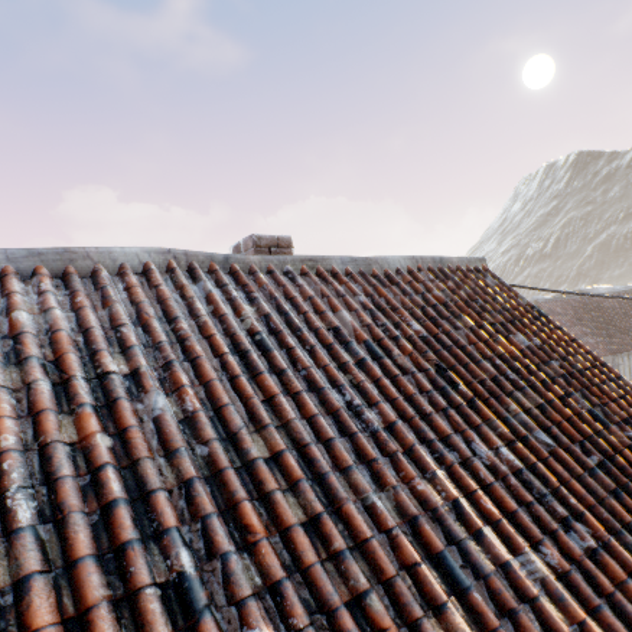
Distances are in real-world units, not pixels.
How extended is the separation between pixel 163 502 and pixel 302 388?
1258 millimetres

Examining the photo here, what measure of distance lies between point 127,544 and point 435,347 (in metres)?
3.10

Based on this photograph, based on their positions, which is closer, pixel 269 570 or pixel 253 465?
pixel 269 570

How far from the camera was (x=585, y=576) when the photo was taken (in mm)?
2631

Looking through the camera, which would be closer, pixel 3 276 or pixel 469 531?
pixel 469 531

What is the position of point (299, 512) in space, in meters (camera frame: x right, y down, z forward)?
(-0.09, 1.08, 2.39)

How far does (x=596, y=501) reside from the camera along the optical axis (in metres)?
3.26

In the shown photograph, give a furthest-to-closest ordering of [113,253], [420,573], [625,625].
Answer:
[113,253], [625,625], [420,573]

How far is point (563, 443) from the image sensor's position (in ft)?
12.0

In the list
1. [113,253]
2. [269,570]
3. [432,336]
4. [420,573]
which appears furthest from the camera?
[432,336]

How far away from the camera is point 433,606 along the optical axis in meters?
2.17

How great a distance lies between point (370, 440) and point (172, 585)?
5.04ft

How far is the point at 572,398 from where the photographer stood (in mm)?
4325

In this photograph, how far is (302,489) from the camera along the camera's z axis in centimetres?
247

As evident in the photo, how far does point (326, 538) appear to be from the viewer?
2.28 meters

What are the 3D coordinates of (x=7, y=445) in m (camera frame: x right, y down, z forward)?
(-1.47, 0.63, 2.17)

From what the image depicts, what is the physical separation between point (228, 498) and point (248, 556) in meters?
0.32

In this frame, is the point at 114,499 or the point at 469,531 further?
the point at 469,531

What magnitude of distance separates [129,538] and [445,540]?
1729 mm

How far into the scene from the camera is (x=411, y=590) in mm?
2220

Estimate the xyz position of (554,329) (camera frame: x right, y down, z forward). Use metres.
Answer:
(2.83, 0.20, 5.42)

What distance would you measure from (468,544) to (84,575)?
78.3 inches

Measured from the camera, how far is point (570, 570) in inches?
102
